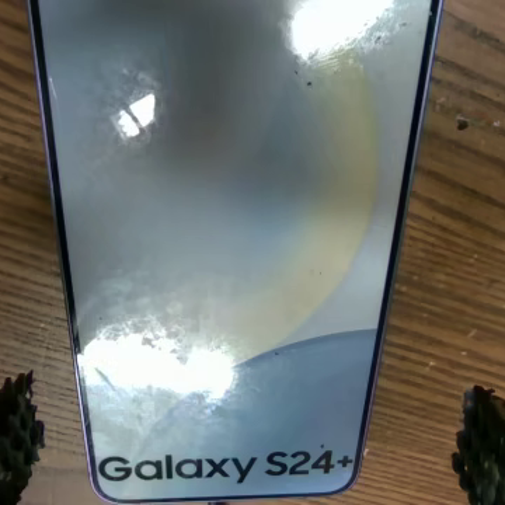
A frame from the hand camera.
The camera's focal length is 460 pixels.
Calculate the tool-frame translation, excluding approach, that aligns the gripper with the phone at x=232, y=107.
The gripper should go 0.3 centimetres to the left and 5.8 centimetres up.

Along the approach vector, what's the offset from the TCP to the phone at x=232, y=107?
The phone at x=232, y=107 is 2.3 centimetres ahead.

